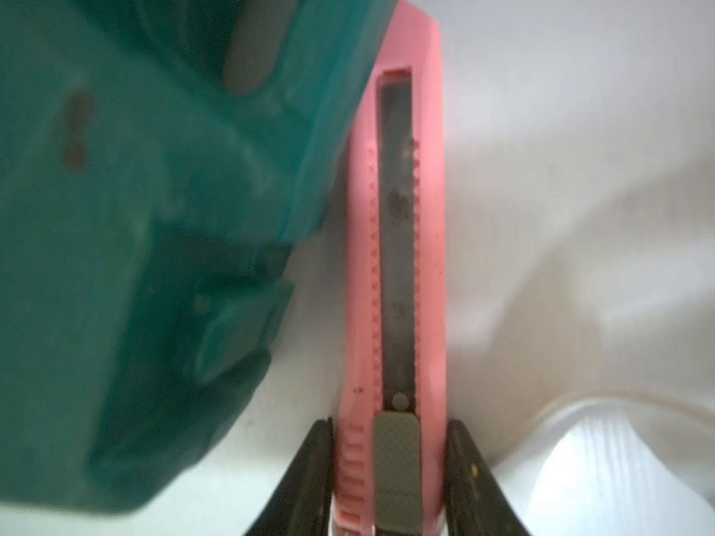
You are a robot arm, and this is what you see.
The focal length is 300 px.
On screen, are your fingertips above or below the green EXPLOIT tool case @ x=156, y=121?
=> below
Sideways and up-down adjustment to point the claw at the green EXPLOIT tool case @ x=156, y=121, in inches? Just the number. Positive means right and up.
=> (-1.2, 3.4)
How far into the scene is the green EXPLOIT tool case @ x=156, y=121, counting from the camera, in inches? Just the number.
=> 1.6
